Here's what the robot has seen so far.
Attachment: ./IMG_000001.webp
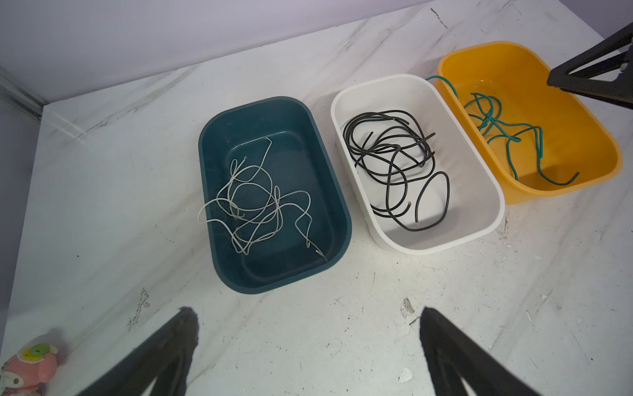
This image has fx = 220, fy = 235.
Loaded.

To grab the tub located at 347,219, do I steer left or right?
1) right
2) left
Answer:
1
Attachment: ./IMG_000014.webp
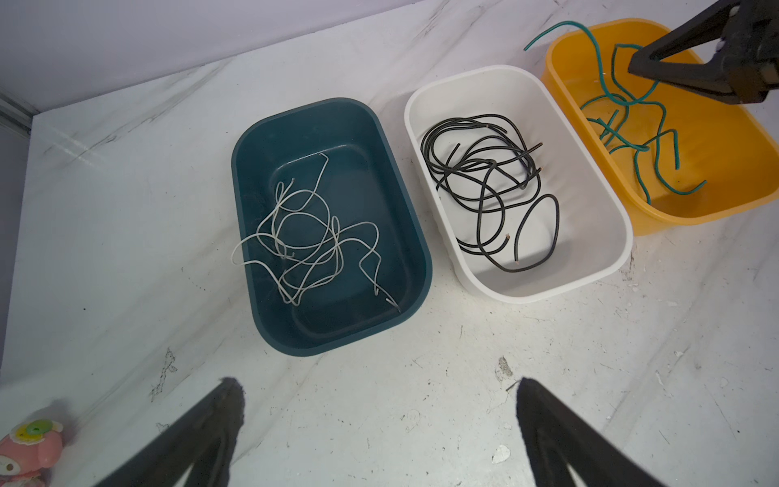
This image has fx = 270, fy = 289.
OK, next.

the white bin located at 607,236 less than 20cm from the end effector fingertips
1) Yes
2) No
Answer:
2
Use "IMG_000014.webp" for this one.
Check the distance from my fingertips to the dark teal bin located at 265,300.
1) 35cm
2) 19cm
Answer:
2
